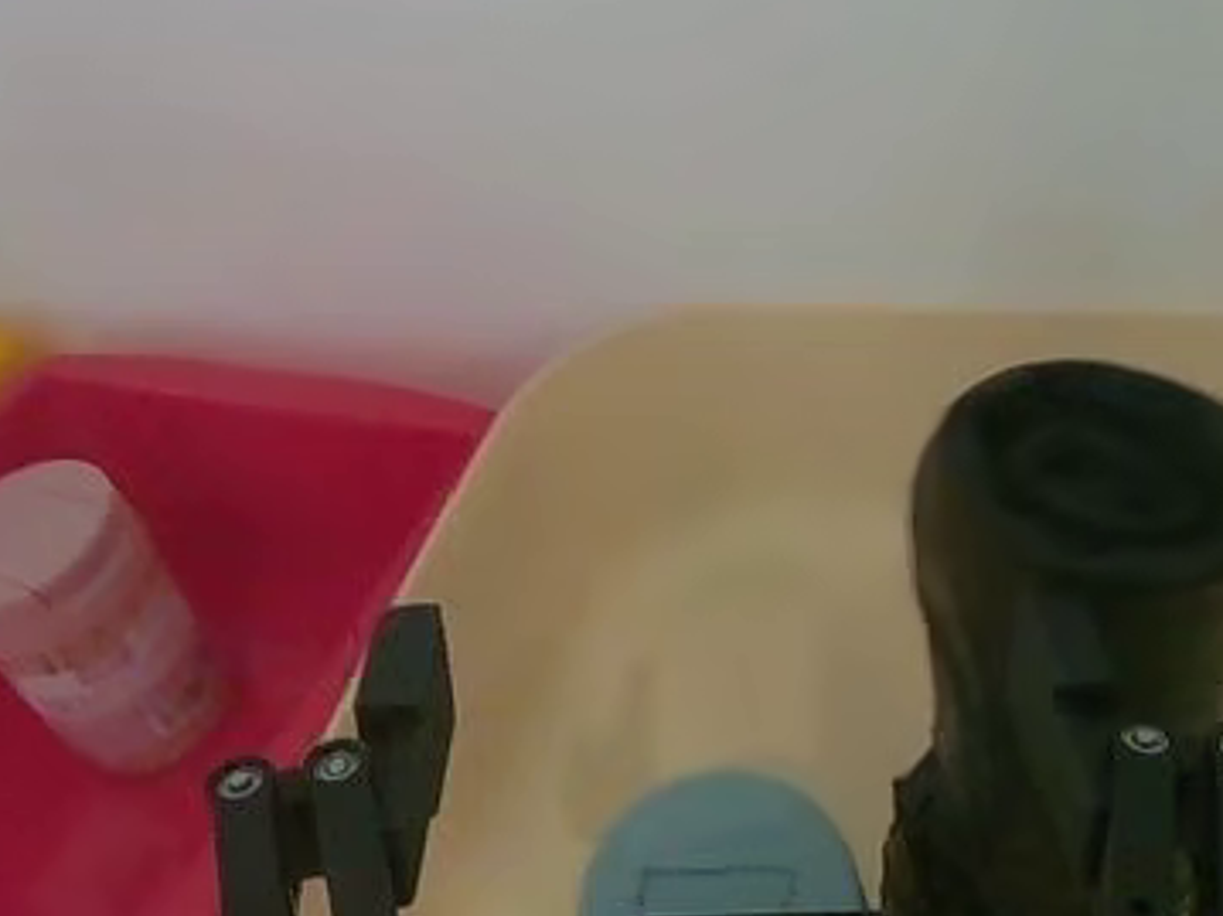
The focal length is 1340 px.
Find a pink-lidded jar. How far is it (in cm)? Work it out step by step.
Location: (45, 570)
Edges: (14, 683), (155, 550)
Span in pixels = sqrt((155 - 14)**2 + (683 - 550)**2) = 194 px
True span ~ 4.6 cm
Depth = focal length * true span / span in pixels = 1340 * 4.6 / 194 = 31.8 cm
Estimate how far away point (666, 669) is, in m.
0.365
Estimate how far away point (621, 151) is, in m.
0.336
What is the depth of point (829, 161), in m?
0.319
